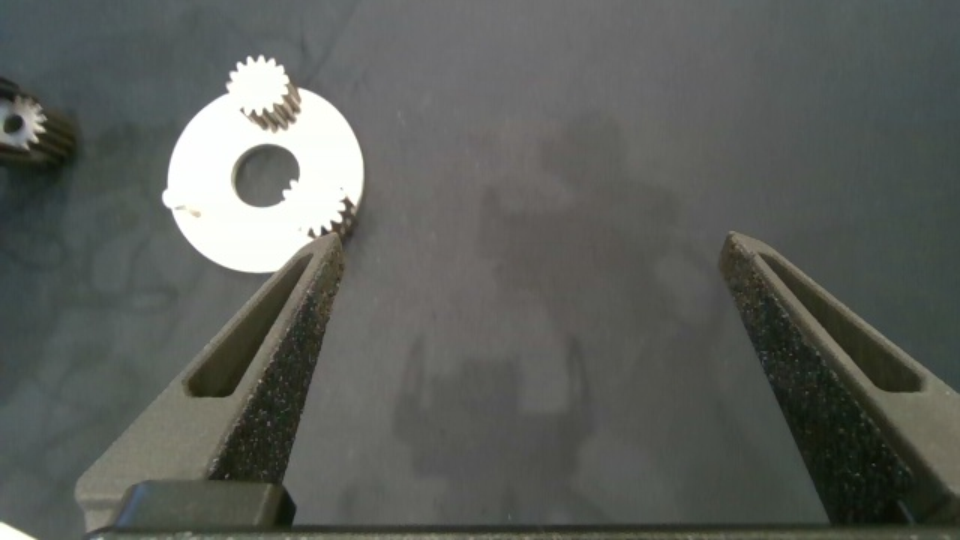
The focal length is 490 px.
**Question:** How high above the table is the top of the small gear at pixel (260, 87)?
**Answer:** Around 34 mm.

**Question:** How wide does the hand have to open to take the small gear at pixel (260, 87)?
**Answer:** Around 39 mm.

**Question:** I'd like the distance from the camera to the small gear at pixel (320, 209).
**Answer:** Around 335 mm.

